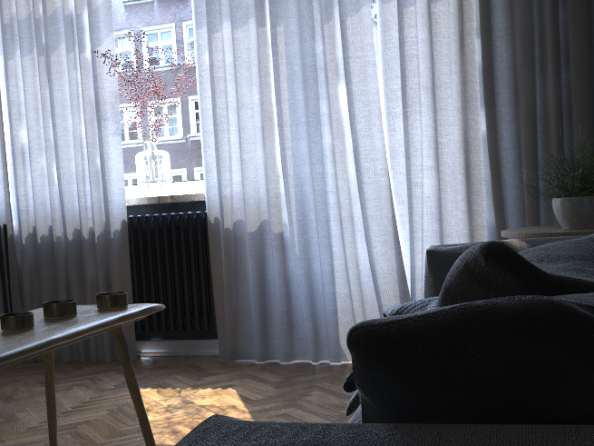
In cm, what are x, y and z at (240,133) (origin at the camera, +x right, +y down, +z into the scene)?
(-27, -42, 383)

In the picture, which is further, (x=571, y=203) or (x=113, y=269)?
(x=113, y=269)

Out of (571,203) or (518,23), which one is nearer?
(571,203)

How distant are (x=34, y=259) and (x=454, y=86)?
2302 mm

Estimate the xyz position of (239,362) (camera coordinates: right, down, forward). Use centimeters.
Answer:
(-28, 68, 387)

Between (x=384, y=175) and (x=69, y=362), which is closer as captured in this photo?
(x=384, y=175)

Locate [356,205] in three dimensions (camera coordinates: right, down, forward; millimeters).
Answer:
(275, -78, 3727)

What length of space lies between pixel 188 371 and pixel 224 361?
0.25 meters

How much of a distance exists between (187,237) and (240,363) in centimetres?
69

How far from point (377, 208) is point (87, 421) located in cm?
157

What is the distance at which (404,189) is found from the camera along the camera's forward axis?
368cm

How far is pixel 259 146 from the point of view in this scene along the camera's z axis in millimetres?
3852

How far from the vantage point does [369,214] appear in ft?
12.0

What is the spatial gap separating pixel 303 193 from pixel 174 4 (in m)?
1.36

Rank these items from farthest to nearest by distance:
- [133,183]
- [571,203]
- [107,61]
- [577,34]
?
[133,183], [107,61], [577,34], [571,203]

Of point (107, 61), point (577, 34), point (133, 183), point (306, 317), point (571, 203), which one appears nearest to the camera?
point (571, 203)

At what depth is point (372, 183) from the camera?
12.0 feet

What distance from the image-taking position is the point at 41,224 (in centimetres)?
413

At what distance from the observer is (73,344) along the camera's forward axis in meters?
4.15

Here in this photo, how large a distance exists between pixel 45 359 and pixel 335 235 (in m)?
2.05

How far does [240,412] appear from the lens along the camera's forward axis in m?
2.93

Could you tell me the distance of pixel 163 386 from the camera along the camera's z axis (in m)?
3.44

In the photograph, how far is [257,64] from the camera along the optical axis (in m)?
3.84
